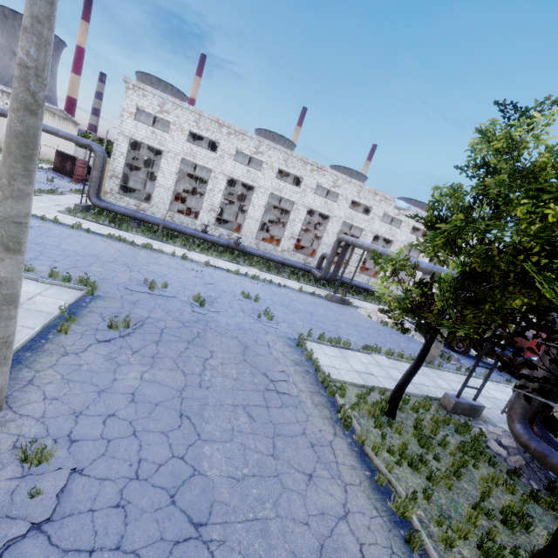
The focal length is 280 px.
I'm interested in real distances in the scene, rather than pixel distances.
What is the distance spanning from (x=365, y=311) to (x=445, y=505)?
17.3m

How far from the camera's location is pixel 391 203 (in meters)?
32.6

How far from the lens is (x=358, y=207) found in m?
45.9

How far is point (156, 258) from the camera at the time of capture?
684 inches

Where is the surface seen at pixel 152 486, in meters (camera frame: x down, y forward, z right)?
(3.60, 4.83, -2.20)

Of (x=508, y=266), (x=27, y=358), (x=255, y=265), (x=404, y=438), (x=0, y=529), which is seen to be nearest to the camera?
(x=0, y=529)

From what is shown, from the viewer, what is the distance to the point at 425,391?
12.6 m

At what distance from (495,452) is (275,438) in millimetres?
8457

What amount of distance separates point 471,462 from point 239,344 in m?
8.39

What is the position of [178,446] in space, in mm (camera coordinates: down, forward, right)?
(3443, 5723, -2066)

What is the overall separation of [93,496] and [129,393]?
2.38 meters

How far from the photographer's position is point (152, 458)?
5.31 metres

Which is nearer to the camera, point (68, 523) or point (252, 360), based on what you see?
point (68, 523)

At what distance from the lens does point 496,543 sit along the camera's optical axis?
244 inches

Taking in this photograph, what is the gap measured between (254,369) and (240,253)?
63.9 feet

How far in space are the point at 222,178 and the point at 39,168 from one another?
90.5 feet

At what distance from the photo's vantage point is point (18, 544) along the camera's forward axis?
11.9 ft

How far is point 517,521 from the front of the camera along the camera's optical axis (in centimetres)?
702

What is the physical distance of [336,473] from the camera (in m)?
6.47

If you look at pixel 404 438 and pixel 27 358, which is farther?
pixel 404 438

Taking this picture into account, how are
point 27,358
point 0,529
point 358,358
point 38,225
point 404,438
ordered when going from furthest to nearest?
point 38,225, point 358,358, point 404,438, point 27,358, point 0,529

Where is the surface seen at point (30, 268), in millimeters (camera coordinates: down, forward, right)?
(-370, 10289, -9180)
